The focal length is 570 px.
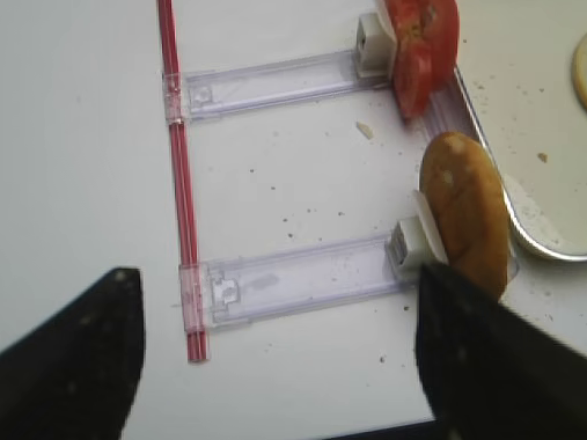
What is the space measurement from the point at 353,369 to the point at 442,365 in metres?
0.214

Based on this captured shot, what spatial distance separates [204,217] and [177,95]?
9.4 centimetres

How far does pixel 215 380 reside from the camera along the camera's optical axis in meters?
0.315

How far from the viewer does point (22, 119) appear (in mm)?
382

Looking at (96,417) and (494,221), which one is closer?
(96,417)

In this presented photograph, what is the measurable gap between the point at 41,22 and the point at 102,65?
0.067 m

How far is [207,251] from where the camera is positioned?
1.122ft

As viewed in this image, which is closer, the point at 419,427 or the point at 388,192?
the point at 419,427

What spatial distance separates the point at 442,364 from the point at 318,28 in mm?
337

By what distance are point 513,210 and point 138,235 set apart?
0.221 m

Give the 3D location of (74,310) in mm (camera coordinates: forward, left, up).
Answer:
(97, 37, -15)

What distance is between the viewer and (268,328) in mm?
324

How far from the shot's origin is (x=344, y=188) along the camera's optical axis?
0.355 metres

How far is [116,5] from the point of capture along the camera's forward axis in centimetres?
41.8

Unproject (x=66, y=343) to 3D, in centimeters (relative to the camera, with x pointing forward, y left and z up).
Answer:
(8.6, 3.4, -1.8)

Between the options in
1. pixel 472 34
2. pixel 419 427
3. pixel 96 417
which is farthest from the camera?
pixel 472 34

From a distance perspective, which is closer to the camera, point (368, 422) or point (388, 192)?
point (368, 422)

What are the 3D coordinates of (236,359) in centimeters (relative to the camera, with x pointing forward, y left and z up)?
(31.8, 3.1, -7.6)

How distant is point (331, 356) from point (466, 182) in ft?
0.402

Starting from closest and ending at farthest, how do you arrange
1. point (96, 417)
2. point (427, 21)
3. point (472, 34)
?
point (96, 417) → point (427, 21) → point (472, 34)

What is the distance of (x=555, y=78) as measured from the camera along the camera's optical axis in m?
0.376

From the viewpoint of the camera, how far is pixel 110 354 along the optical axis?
0.101 m

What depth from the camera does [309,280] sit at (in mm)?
333
